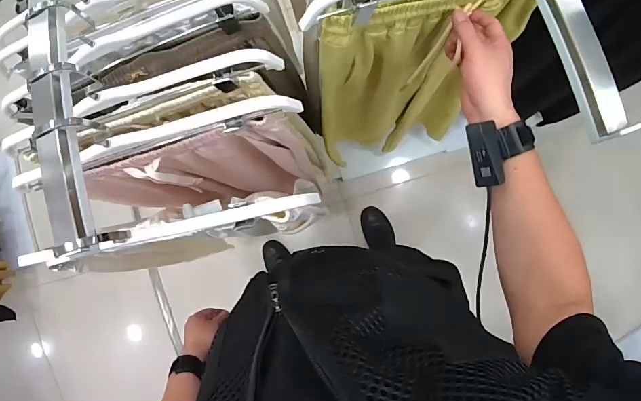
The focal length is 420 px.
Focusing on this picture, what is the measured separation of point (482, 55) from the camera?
17.02 inches

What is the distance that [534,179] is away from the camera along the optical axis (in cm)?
41.4

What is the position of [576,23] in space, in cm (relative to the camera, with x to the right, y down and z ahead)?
(18.8, -12.6, 24.2)

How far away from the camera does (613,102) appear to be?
0.24 metres

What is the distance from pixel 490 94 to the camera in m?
0.43

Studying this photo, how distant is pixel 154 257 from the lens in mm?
669

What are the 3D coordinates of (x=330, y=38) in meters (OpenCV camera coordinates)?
(0.011, -0.179, 0.439)

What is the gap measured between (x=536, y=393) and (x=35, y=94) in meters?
0.42

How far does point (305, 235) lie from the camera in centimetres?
153.2

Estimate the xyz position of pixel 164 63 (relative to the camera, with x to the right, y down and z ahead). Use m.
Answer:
(-0.195, -0.168, 0.472)

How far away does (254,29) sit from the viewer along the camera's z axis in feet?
1.50

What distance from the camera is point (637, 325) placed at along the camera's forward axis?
1.37 m

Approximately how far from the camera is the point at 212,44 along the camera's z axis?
462mm
